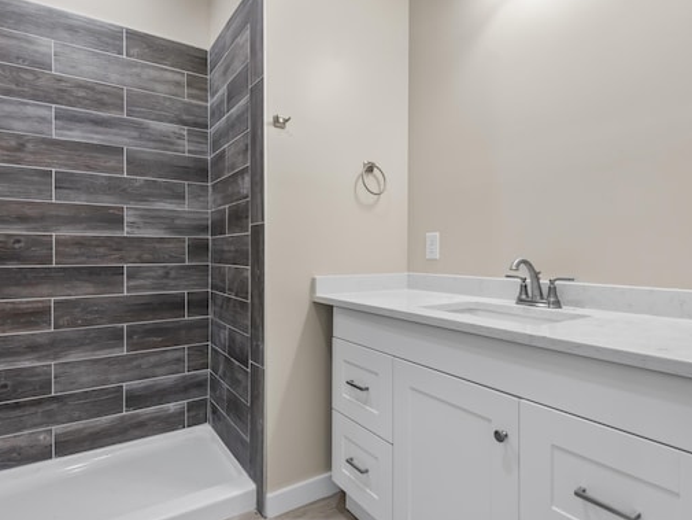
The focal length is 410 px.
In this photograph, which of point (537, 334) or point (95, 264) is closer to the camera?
point (537, 334)

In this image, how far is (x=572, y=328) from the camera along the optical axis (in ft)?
3.31

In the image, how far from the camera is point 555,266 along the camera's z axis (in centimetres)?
148

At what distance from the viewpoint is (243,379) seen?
1.79 m

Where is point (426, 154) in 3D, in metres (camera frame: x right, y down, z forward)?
(0.38, -0.50, 1.96)

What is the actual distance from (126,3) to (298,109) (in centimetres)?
117

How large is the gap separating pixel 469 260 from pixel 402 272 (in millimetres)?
366

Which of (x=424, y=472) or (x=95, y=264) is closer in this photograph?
(x=424, y=472)

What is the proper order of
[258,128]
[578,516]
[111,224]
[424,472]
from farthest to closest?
[111,224] → [258,128] → [424,472] → [578,516]

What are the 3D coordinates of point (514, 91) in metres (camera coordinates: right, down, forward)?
(0.64, -0.65, 1.60)

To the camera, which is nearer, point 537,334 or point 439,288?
point 537,334

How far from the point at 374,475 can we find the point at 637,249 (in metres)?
1.13

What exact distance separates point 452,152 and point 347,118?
0.49 m

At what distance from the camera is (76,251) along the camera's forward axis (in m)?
1.88

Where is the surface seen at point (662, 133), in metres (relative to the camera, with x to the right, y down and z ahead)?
(0.91, -0.36, 1.23)

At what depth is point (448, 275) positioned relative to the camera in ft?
6.06

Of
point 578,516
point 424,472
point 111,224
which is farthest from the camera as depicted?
point 111,224

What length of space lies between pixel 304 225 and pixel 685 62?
1.30 meters

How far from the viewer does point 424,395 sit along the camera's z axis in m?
1.24

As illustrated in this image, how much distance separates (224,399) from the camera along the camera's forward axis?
6.64 ft

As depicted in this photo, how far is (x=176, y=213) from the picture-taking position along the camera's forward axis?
2149 millimetres

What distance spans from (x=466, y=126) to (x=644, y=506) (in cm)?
144

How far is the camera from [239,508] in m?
1.61
